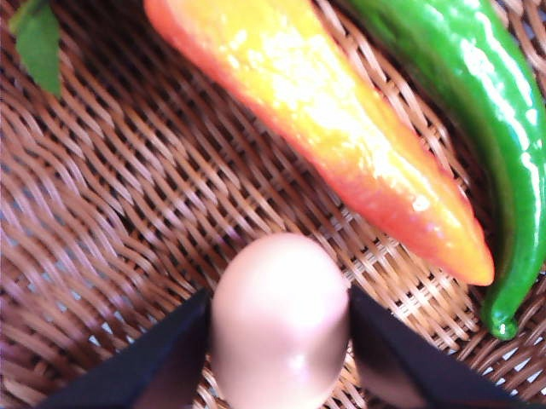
The basket at <129, 213> — depth?
1. 0.139 m
2. 0.081 m
-> 1
For this image, determine the depth of the egg at <280, 320>.
1. 0.099 m
2. 0.054 m
-> 1
Let me know the depth of the point at <2, 83>.
1. 0.087 m
2. 0.131 m
-> 2
Which one is closer to the lens, the point at <120, 366> or the point at <524, 177>, in this image?
1. the point at <120, 366>
2. the point at <524, 177>
-> 1
How far does the camera sit from the point at <171, 264>?
1. 0.143 m
2. 0.301 m
3. 0.032 m
4. 0.068 m
-> 1
What is the true 3D distance from the point at <176, 228> to the basket at <129, 213>?
-> 0.017 m
Check whether the distance from the camera to the point at <384, 338> is below 0.06 m.
1. Yes
2. No
-> 2
